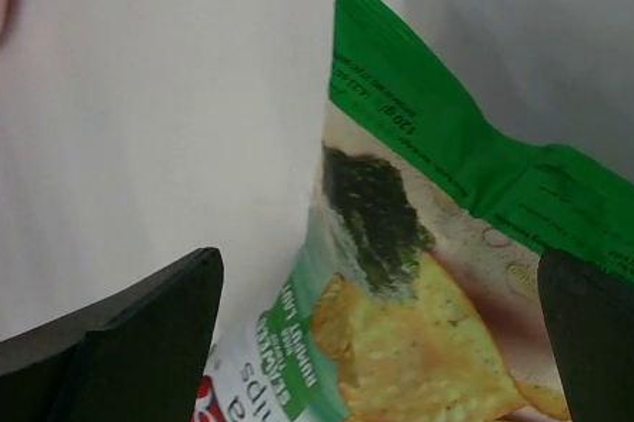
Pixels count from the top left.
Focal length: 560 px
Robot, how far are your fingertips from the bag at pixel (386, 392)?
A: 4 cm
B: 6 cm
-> B
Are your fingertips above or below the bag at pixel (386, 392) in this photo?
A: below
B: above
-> B
